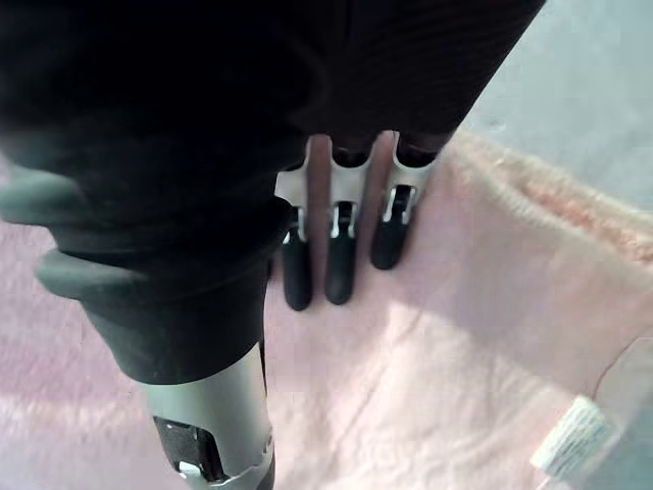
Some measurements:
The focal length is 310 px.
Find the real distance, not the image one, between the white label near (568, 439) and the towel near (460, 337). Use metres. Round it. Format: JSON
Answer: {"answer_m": 0.08}
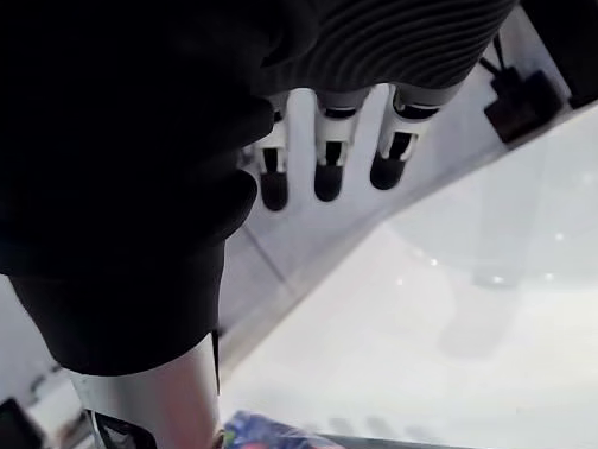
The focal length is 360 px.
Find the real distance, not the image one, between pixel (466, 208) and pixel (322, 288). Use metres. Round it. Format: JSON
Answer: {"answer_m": 0.16}
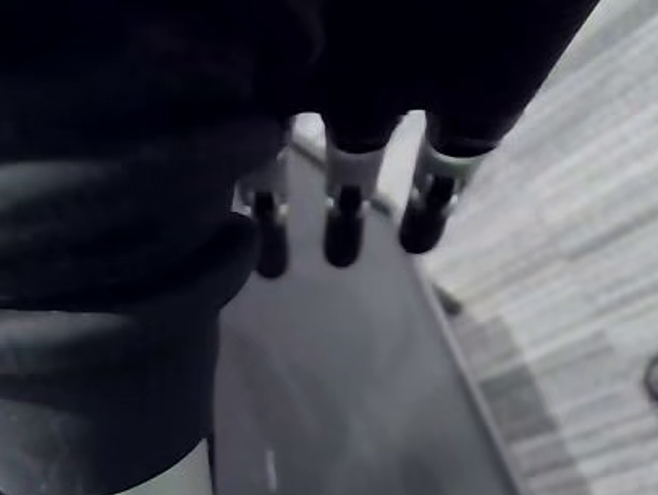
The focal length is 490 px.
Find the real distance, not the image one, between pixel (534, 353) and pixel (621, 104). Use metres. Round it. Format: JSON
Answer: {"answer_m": 0.30}
